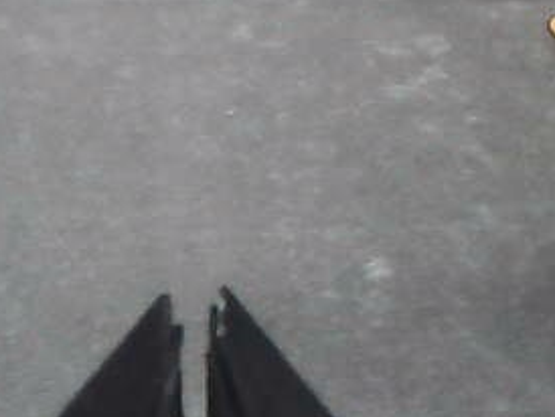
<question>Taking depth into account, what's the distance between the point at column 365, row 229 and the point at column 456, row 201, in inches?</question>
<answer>approx. 1.5in</answer>
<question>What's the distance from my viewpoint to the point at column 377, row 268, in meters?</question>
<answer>approx. 0.301m</answer>
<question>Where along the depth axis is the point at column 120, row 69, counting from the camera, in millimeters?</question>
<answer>approx. 385mm</answer>
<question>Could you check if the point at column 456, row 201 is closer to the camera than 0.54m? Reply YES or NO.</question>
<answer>YES</answer>
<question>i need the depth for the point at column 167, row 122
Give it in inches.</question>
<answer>approx. 14.0in</answer>
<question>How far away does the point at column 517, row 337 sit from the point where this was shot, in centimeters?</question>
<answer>approx. 28.3cm</answer>
